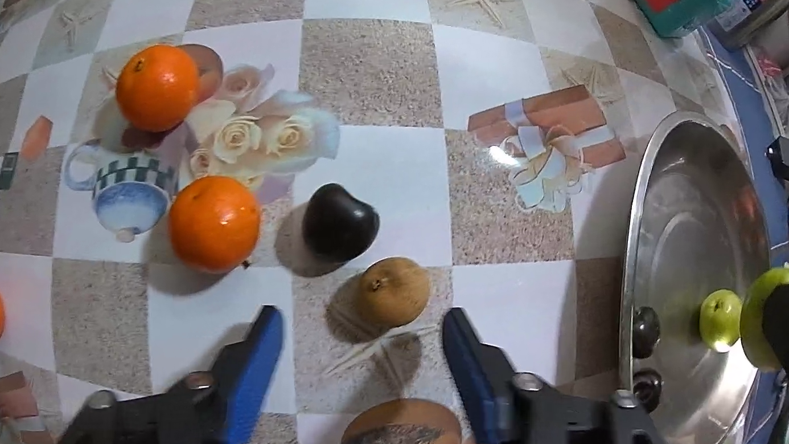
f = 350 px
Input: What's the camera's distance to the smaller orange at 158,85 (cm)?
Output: 12 centimetres
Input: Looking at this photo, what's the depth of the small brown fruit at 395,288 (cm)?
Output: 12 centimetres
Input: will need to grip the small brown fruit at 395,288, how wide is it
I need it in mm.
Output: 25 millimetres
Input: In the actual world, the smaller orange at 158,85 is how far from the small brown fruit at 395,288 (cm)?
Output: 12 centimetres
